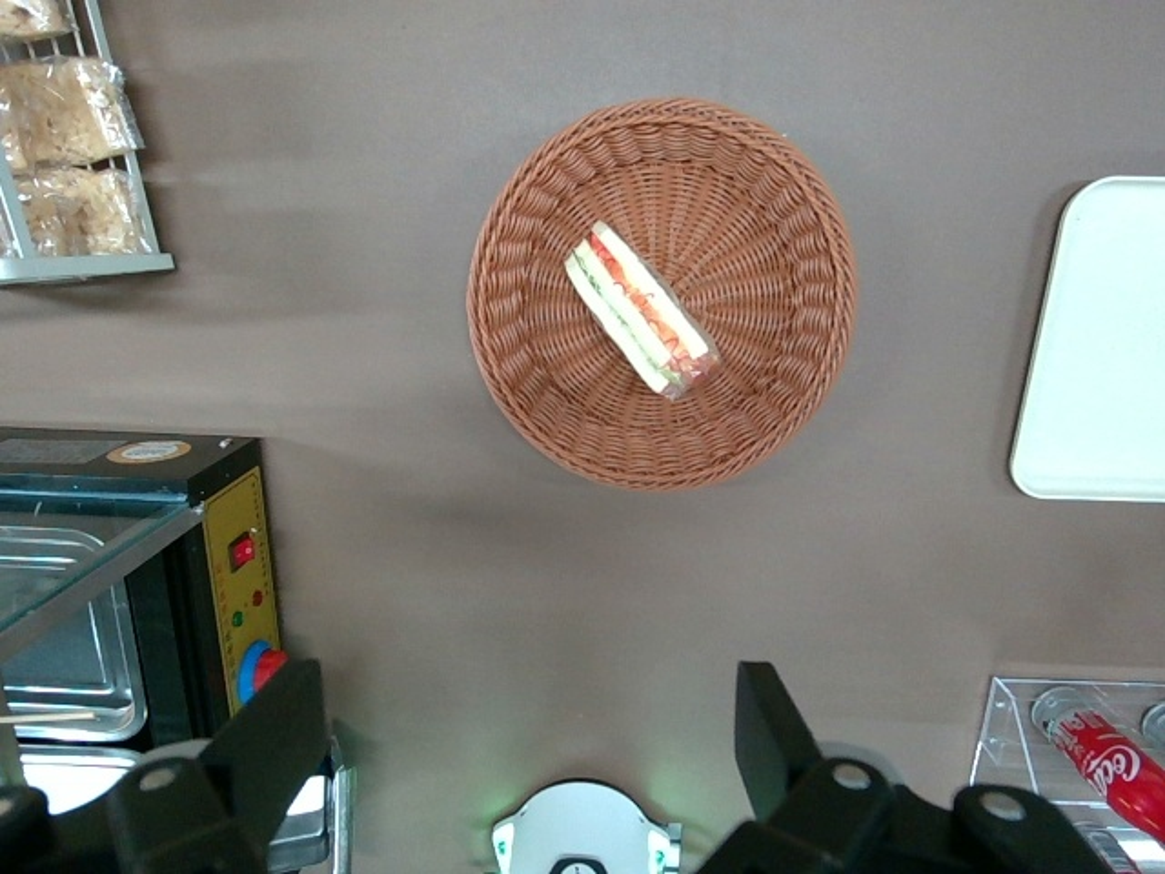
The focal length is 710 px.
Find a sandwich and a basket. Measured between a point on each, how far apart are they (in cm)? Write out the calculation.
Sandwich: pixel (636, 310), depth ≈ 49.8 cm
Basket: pixel (528, 365), depth ≈ 58.9 cm
Offset across the image ≈ 8.8 cm
Depth offset = 58.9 - 49.8 = 9.1 cm
Straight-line distance = sqrt(offset across the image^2 + depth offset^2) = sqrt(8.8^2 + 9.1^2) = 12.7 cm
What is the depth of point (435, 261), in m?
0.585
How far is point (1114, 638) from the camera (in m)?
0.660
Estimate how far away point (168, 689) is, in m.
0.569
